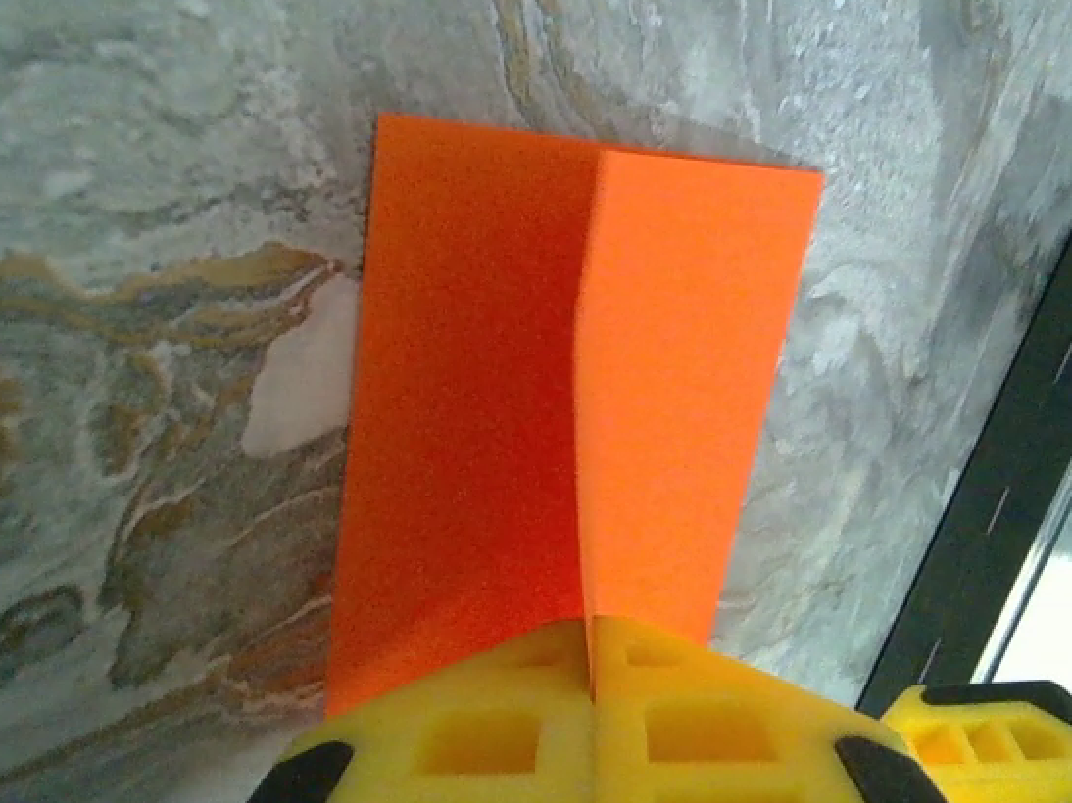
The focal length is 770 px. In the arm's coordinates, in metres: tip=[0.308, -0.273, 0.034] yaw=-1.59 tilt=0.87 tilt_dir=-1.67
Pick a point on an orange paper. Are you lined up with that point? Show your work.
Orange paper: pixel (473, 457)
Where the gripper would land if it went straight down: (474, 583)
Offset right in the picture ≈ -0.007 m
Offset up in the picture ≈ 0.030 m
Picture right, in the arm's axes = (cos(yaw), sin(yaw)) = (cos(-1.59), sin(-1.59)) = (-0.019, -1.000)
Picture up, in the arm's axes = (-sin(yaw), cos(yaw)) = (1.000, -0.019)
Move = offset right × picture right + offset up × picture up = -0.007 × (-0.019, -1.000) + 0.030 × (1.000, -0.019) = (0.030, 0.006) m
Target = tip + move = (0.308, -0.273) + (0.030, 0.006) = (0.338, -0.267) m
Length of the move = √(0.030² + 0.006²) = 0.031 m
Lined up (within 0.02 m)? 0.031 ≥ 0.02, so no
